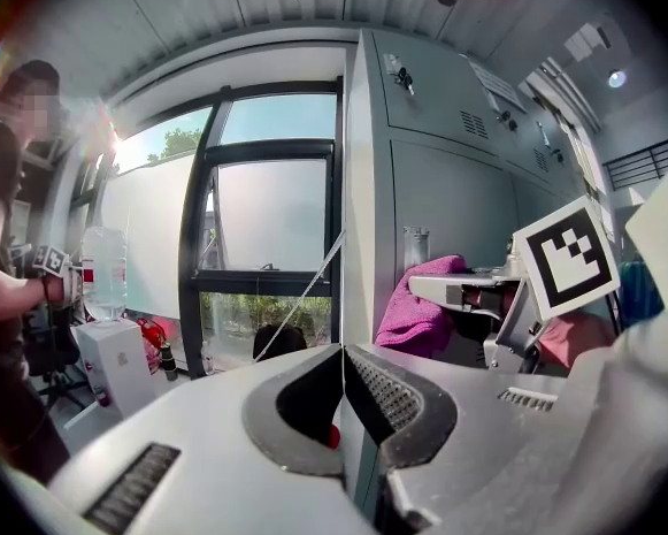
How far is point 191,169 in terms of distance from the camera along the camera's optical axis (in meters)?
0.85

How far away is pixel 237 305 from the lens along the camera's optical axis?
1124 millimetres

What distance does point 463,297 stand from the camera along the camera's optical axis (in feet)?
0.44

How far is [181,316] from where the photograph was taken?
2.746 feet

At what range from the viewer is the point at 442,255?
0.23 m

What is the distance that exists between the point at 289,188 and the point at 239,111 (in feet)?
2.93

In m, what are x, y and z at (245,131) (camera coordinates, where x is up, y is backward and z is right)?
(1.003, -1.005, -0.669)

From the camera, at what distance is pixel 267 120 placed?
100.9 centimetres

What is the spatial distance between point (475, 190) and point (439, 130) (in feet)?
0.42

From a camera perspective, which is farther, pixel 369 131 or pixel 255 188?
pixel 255 188

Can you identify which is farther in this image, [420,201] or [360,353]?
[420,201]

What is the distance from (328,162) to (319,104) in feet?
2.07

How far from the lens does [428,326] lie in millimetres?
155

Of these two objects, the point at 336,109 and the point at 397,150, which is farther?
the point at 336,109

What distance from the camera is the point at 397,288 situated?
0.718ft

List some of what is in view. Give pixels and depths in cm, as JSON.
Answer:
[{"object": "cloth", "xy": [421, 307], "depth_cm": 17.8}, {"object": "locker doors", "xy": [453, 197], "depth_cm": 23.5}]

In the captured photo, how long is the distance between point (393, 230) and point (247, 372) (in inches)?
8.90

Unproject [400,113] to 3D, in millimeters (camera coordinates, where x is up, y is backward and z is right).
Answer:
(273, -231, 117)
